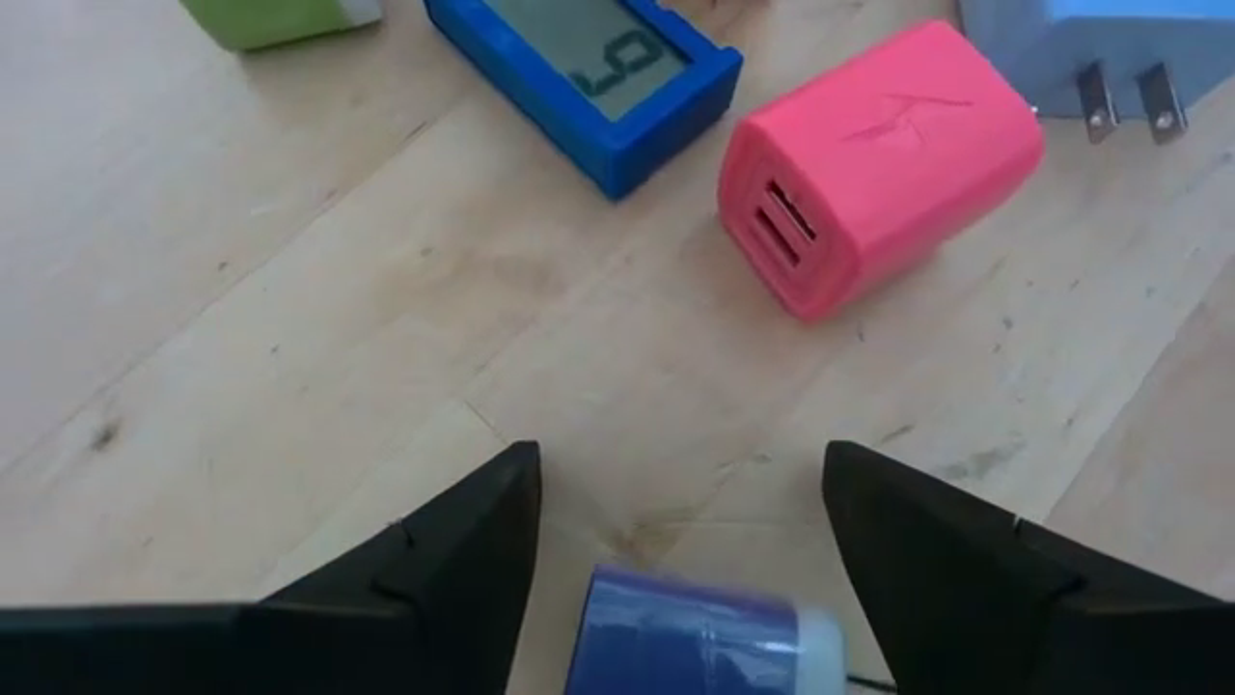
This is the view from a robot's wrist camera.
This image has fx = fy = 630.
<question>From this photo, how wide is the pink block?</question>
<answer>~0.032m</answer>
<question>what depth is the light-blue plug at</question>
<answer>~0.117m</answer>
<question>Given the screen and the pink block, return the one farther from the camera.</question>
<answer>the screen</answer>
